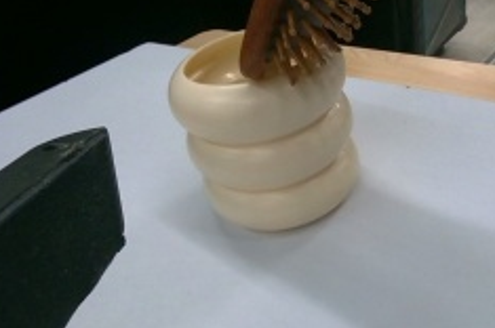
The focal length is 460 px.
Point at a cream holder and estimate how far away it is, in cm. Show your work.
Position in the image: (272, 150)
Endpoints: (187, 141), (350, 118)
Size in the image = √((350 − 187)² + (141 − 118)²) = 165 px
Real size ≈ 9.4 cm
Depth = focal length × real size ÷ size in the image = 460 × 9.4 ÷ 165 = 26.2 cm
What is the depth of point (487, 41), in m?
2.146
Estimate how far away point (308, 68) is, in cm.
23.1
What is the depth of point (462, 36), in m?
2.243
